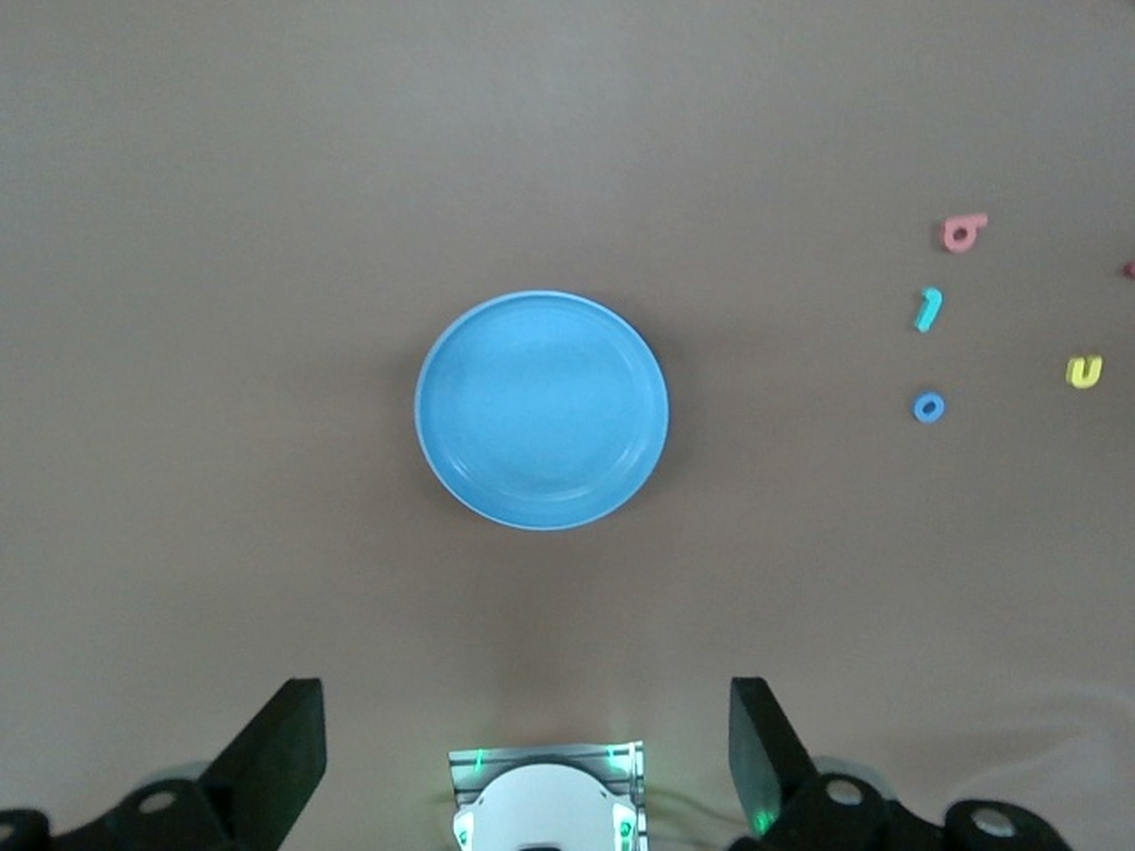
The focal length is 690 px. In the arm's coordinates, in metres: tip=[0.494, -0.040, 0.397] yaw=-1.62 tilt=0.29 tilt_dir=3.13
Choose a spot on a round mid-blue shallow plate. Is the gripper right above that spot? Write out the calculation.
Round mid-blue shallow plate: at (541, 408)
Going straight down, the gripper lands at: (551, 325)
Gap right in the image ≈ -0.011 m
Gap up in the image ≈ -0.069 m
Image right, in the arm's axes = (cos(yaw), sin(yaw)) = (cos(-1.62), sin(-1.62)) = (-0.049, -0.999)
Image up, in the arm's axes = (-sin(yaw), cos(yaw)) = (0.999, -0.049)
Move = gap right × image right + gap up × image up = -0.011 × (-0.049, -0.999) + (-0.069) × (0.999, -0.049) = (-0.068, 0.014) m
Target = tip + move = (0.494, -0.040) + (-0.068, 0.014) = (0.426, -0.026) m
Length of the move = √((-0.068)² + 0.014²) = 0.069 m
Lined up (within 0.02 m)? 0.069 ≥ 0.02, so no
